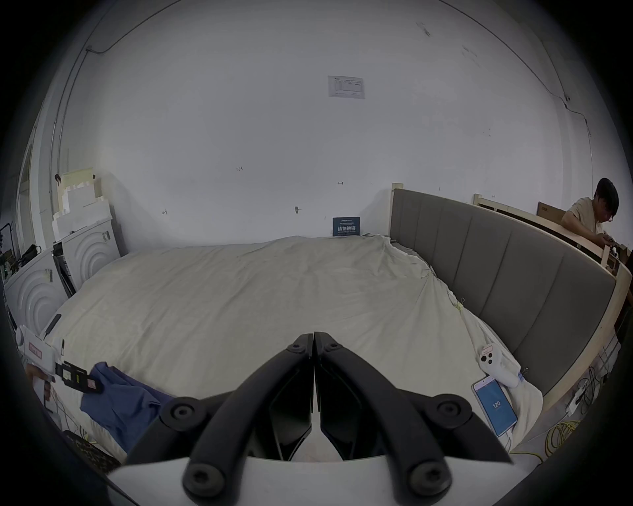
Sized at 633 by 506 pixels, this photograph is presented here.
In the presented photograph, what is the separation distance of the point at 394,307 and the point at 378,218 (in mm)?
810

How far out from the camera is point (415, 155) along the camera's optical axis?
3.373ft

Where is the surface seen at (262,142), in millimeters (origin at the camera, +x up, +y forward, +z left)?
(655, 955, 320)

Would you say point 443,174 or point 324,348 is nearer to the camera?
point 324,348

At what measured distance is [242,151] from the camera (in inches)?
37.92

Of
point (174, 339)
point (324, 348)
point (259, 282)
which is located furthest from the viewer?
point (259, 282)

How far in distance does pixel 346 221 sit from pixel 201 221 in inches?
38.22

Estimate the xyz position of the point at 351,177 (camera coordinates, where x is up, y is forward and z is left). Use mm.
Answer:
(467, 1075, -212)

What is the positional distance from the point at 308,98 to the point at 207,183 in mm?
820

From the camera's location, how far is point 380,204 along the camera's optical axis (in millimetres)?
1149

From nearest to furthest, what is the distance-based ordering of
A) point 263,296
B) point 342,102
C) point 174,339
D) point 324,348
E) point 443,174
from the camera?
point 324,348, point 174,339, point 263,296, point 342,102, point 443,174

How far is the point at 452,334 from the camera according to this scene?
37.6 centimetres

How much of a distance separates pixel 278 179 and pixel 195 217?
2.047 feet

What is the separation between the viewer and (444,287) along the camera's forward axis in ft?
1.70

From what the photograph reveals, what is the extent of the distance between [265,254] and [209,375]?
2.158ft

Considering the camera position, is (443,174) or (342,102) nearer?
(342,102)

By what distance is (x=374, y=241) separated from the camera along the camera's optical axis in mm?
992

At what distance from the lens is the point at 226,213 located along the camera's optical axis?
3.598ft

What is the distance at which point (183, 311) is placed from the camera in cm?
49.4

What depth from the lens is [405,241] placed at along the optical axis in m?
0.89

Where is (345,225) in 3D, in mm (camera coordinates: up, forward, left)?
(180, 1189, -183)

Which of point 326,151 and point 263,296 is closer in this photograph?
point 263,296

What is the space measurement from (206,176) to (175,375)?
3.649 ft
